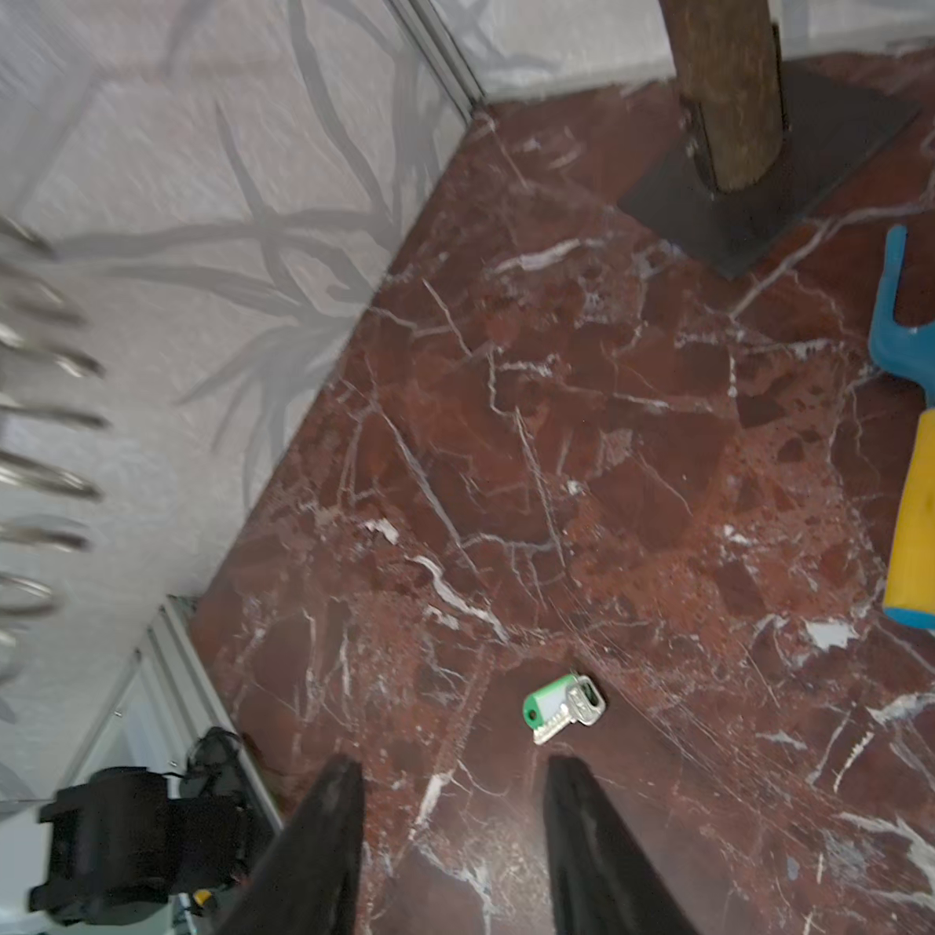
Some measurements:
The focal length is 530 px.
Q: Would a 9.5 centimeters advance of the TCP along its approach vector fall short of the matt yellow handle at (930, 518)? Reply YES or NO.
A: YES.
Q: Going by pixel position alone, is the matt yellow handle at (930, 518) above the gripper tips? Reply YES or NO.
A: YES.
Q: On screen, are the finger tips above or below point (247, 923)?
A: Above.
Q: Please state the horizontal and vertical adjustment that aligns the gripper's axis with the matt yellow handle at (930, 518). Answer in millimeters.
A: 228 millimeters right / 43 millimeters down.
